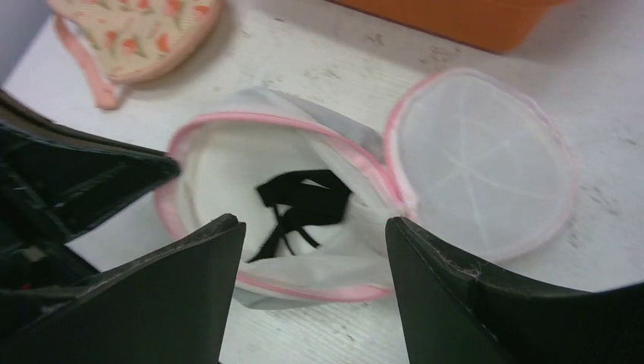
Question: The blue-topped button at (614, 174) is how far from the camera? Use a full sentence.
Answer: The camera can't see the blue-topped button from here.

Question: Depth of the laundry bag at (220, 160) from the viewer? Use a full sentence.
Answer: In camera coordinates, the laundry bag at (220, 160) has a depth of 24.8 cm.

